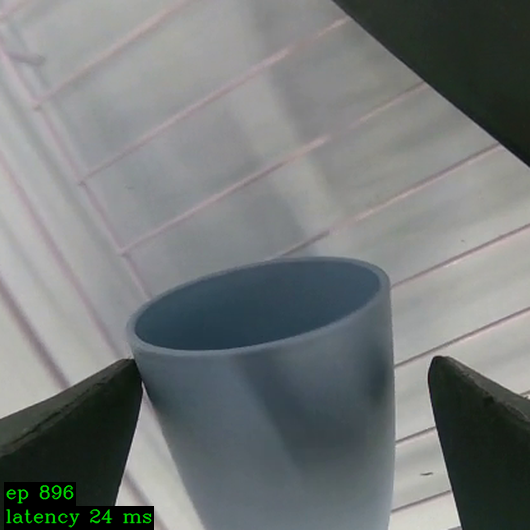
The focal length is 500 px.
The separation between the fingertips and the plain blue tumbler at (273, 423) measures 0.034 m.
